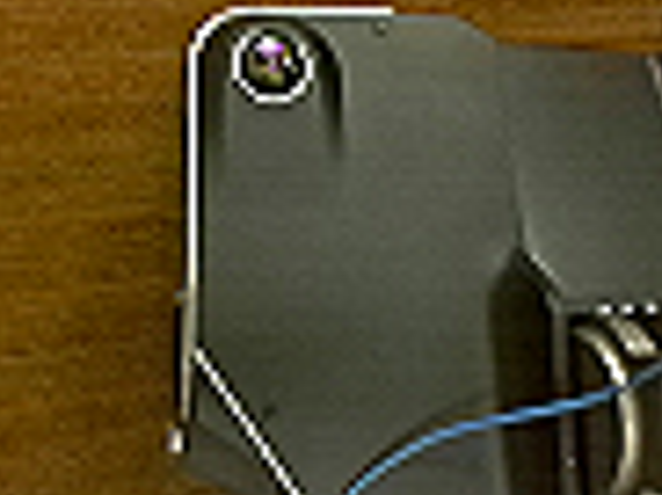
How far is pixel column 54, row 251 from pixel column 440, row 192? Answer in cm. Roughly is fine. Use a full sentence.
The direct distance between pixel column 54, row 251 and pixel column 440, row 192 works out to 44 centimetres.

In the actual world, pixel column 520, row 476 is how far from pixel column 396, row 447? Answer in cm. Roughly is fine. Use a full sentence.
The vector from pixel column 520, row 476 to pixel column 396, row 447 has a length of 8 centimetres.

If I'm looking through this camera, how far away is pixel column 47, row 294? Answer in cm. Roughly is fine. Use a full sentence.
The image puts pixel column 47, row 294 at a depth of 71 centimetres.

